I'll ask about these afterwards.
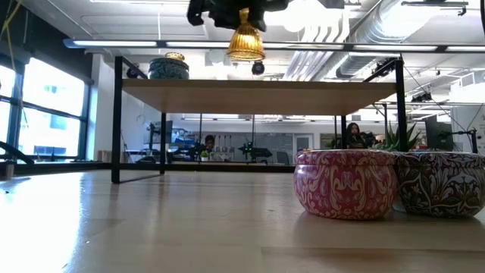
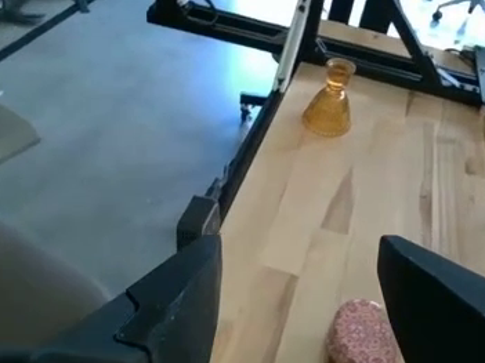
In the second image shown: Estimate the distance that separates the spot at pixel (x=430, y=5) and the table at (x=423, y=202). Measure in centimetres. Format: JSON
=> {"value_cm": 333}
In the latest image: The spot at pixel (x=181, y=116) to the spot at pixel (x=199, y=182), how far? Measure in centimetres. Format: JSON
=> {"value_cm": 44}
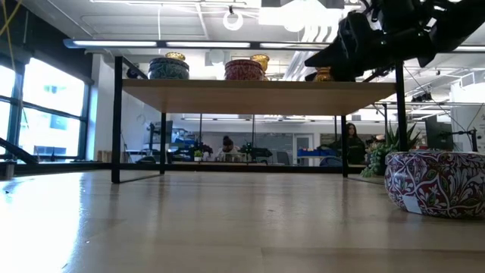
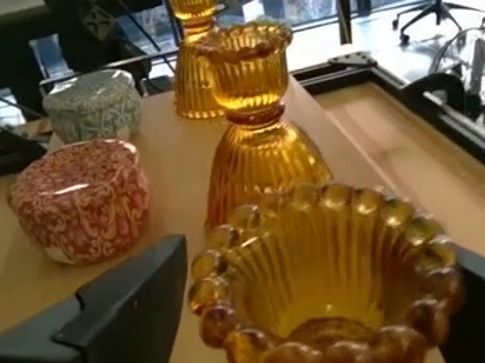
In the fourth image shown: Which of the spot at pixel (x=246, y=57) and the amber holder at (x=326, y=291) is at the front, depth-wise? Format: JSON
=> {"value": "amber holder at (x=326, y=291)"}
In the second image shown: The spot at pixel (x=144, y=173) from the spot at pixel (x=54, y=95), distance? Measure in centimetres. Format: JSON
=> {"value_cm": 68}
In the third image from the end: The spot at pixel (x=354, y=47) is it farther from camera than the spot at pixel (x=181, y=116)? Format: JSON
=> {"value": false}
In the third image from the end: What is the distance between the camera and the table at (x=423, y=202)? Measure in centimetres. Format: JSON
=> {"value_cm": 54}
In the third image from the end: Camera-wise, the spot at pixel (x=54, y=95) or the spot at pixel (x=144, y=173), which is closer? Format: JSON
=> {"value": "spot at pixel (x=144, y=173)"}
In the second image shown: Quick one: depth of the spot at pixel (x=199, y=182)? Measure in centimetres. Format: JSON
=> {"value_cm": 179}
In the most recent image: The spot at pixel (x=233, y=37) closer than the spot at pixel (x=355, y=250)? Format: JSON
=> {"value": false}
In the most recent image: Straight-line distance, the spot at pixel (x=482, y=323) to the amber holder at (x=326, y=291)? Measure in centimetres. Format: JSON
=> {"value_cm": 3}
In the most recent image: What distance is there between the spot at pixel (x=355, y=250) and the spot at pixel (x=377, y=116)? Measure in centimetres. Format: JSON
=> {"value_cm": 53}
